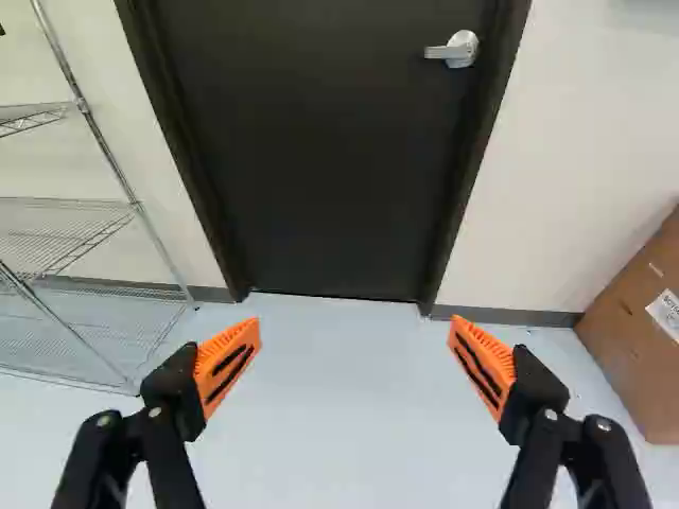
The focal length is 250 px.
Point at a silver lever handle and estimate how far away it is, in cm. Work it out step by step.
Pixel: (460, 50)
Endpoints: (424, 48), (477, 48)
Size in the image = 477 - 424 = 53 px
Physical size ≈ 12.7 cm
Distance = focal length × physical size / size in the image = 250 × 12.7 / 53 = 59.9 cm
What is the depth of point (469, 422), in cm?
87.5
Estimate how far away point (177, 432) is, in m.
0.097
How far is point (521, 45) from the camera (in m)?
0.590
